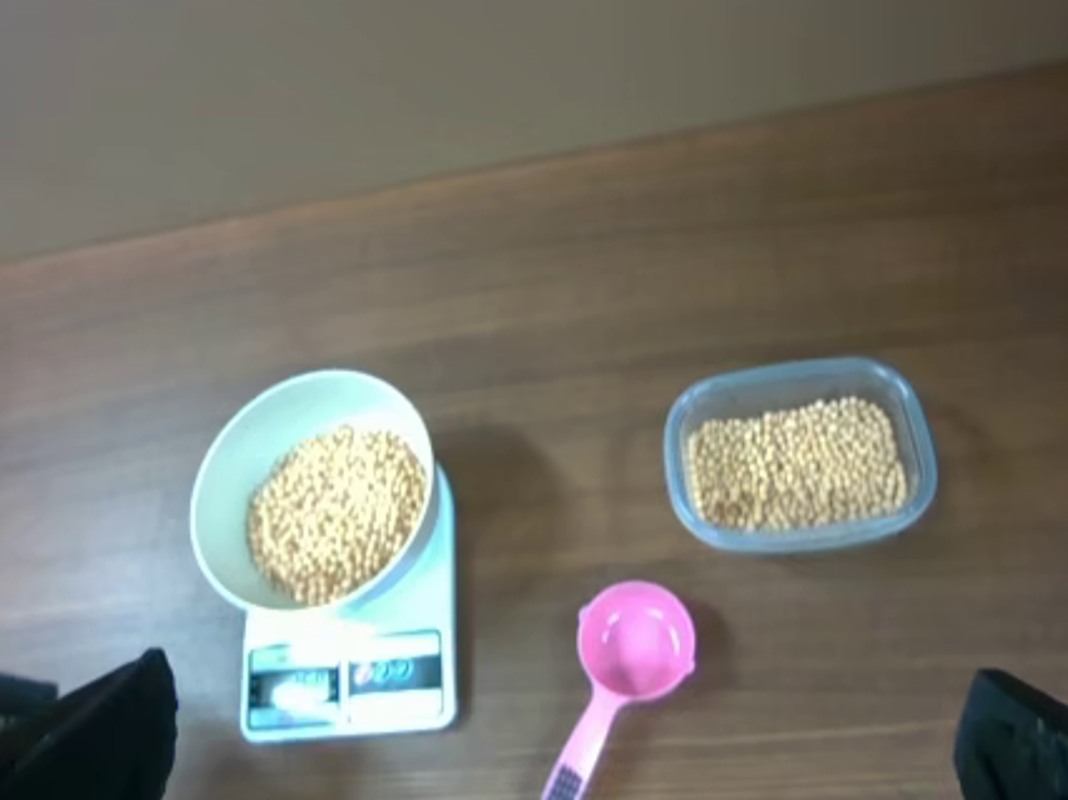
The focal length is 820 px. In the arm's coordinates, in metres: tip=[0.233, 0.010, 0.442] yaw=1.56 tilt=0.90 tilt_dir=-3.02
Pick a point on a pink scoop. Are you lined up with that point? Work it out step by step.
Pink scoop: at (635, 625)
Going straight down, the gripper lands at: (687, 792)
Offset right in the image ≈ -0.028 m
Offset up in the image ≈ 0.098 m
Image right, in the arm's axes = (cos(yaw), sin(yaw)) = (cos(1.56), sin(1.56)) = (0.011, 1.000)
Image up, in the arm's axes = (-sin(yaw), cos(yaw)) = (-1.000, 0.011)
Move = offset right × image right + offset up × image up = -0.028 × (0.011, 1.000) + 0.098 × (-1.000, 0.011) = (-0.098, -0.027) m
Goal = tip + move = (0.233, 0.010) + (-0.098, -0.027) = (0.135, -0.017) m
Distance to move = √((-0.098)² + (-0.027)²) = 0.102 m
Lined up (within 0.02 m)? 0.102 ≥ 0.02, so no
